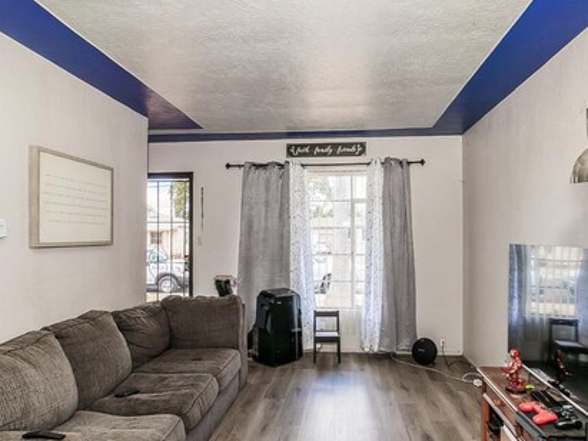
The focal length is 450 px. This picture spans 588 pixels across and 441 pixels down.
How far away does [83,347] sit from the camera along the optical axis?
2.70 m

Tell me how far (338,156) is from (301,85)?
6.26 feet

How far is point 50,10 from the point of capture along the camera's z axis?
7.66 ft

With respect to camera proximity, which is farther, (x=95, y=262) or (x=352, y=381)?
(x=352, y=381)

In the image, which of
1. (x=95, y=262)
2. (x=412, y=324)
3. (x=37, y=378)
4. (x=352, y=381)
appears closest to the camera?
(x=37, y=378)

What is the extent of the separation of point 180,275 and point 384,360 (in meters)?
2.60

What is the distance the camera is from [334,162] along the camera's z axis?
5.25m

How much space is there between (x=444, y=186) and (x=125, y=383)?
3.88 m

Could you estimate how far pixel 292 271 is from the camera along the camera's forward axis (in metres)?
5.09

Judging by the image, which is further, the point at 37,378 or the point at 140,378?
the point at 140,378

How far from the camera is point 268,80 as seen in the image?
3.32 meters

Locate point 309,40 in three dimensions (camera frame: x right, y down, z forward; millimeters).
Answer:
(95, -1036, 2614)

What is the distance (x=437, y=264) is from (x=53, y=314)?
153 inches

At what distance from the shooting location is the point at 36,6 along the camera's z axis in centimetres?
229

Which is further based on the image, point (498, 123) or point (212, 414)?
point (498, 123)

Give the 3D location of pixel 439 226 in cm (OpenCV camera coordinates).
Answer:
(170, 8, 512)

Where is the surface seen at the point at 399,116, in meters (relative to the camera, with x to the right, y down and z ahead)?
(1.02, -0.99, 4.29)

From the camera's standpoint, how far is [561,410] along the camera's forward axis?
200 cm

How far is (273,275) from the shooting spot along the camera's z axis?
16.9ft

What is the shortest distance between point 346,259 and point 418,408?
2128 mm

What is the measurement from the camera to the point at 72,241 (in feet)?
10.4

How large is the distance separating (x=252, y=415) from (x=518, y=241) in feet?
8.02

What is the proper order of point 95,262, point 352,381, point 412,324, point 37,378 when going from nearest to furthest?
point 37,378 → point 95,262 → point 352,381 → point 412,324
